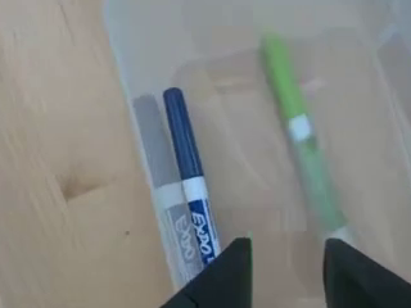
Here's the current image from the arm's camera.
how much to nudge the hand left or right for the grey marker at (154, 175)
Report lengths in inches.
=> Estimate: 2.5 inches left.
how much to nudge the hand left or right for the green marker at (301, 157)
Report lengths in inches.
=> Estimate: 0.7 inches right.
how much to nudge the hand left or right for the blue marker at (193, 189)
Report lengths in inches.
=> Estimate: 1.6 inches left.
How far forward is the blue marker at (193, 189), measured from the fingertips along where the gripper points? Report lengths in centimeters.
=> Roughly 10.7 centimeters.
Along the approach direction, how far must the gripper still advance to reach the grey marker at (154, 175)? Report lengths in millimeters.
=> Approximately 118 millimeters.
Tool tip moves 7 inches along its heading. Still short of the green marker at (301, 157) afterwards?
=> No
